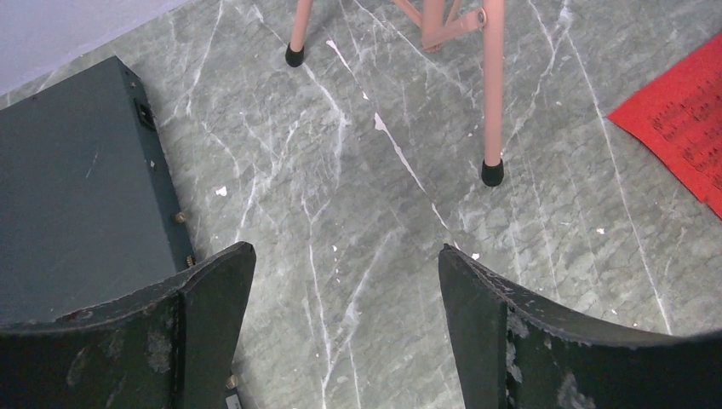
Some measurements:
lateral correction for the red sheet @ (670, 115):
right
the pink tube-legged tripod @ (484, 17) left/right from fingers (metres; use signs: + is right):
0.084
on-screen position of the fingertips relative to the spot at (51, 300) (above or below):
above
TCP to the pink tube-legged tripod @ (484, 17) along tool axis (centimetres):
16.1
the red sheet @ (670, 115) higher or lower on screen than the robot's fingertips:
higher
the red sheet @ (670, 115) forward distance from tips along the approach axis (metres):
0.206
